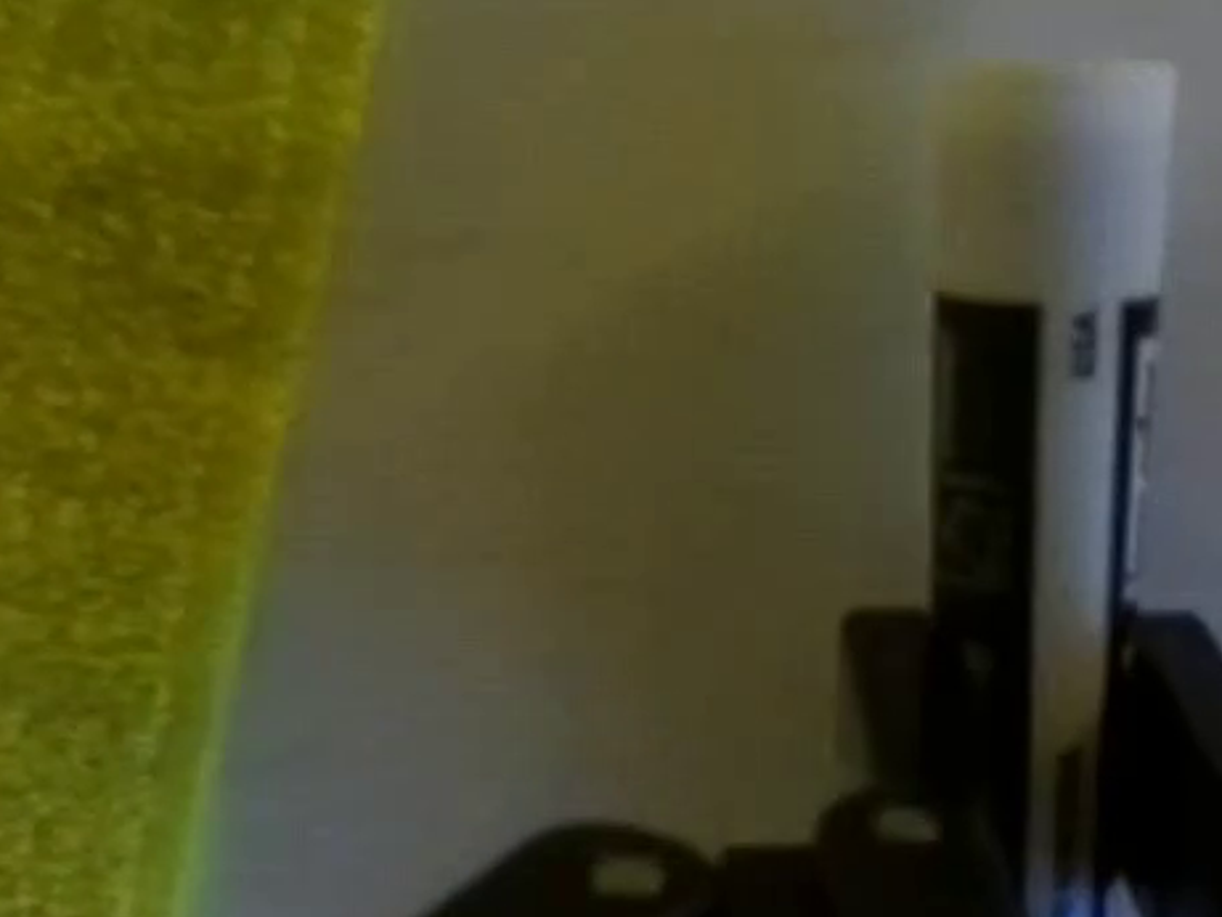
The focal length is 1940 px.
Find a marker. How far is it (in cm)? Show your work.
Location: (1053, 125)
Endpoints: (934, 505), (1137, 519)
Apparent size = √((1137 - 934)² + (519 - 505)²) = 203 px
Actual size ≈ 1.6 cm
Depth = focal length × actual size / apparent size = 1940 × 1.6 / 203 = 15.3 cm
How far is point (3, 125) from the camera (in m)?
0.173
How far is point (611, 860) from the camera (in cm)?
12.0
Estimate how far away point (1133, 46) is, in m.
0.168
